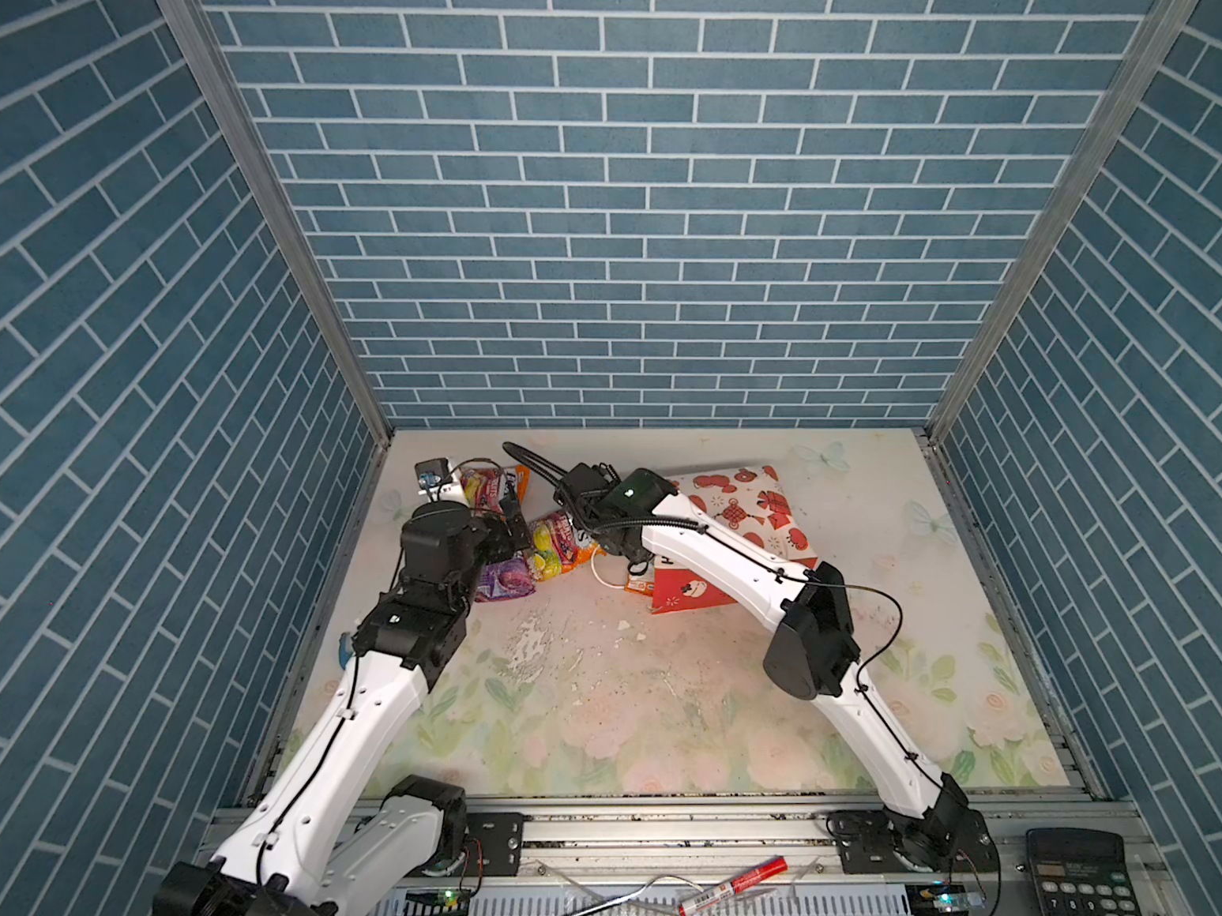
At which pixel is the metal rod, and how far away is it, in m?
(628, 898), 0.706 m
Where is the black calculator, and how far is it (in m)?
(1083, 896), 0.697 m
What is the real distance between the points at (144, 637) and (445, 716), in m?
0.383
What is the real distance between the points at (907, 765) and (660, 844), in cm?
33.7
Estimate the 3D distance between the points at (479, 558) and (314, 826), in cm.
29.7
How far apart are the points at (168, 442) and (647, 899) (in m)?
0.809
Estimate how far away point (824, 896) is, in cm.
71.8
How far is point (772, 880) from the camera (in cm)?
72.6
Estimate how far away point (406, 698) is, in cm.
51.4
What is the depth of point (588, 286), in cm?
102.4
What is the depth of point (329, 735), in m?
0.463
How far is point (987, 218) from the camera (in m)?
0.933
